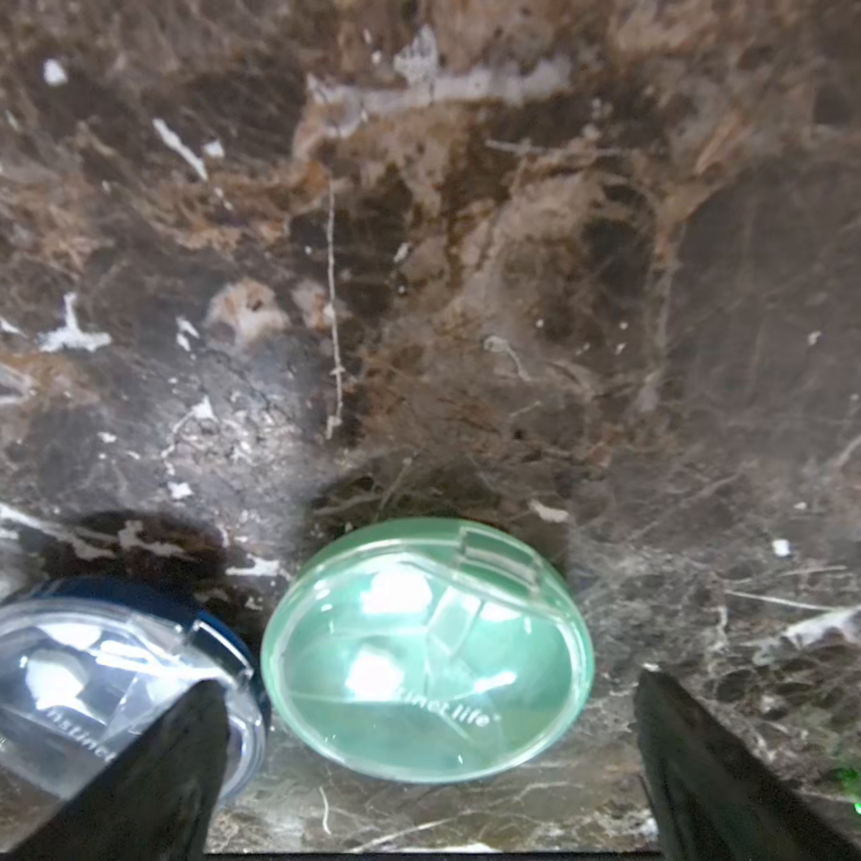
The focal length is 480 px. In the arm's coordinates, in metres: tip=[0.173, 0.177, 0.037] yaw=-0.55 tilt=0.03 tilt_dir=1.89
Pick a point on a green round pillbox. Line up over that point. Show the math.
Green round pillbox: at (427, 647)
Going straight down, the gripper lands at: (437, 645)
Gap right in the picture ≈ -0.002 m
Gap up in the picture ≈ 0.000 m
Picture right, in the arm's axes = (cos(yaw), sin(yaw)) = (cos(-0.55), sin(-0.55)) = (0.853, -0.523)
Picture up, in the arm's axes = (-sin(yaw), cos(yaw)) = (0.523, 0.853)
Move = gap right × picture right + gap up × picture up = -0.002 × (0.853, -0.523) + 0.000 × (0.523, 0.853) = (-0.002, 0.001) m
Target = tip + move = (0.173, 0.177) + (-0.002, 0.001) = (0.171, 0.178) m
Distance to move = √((-0.002)² + 0.001²) = 0.002 m
Lined up before the move (within 0.02 m)? 0.002 < 0.02, so yes
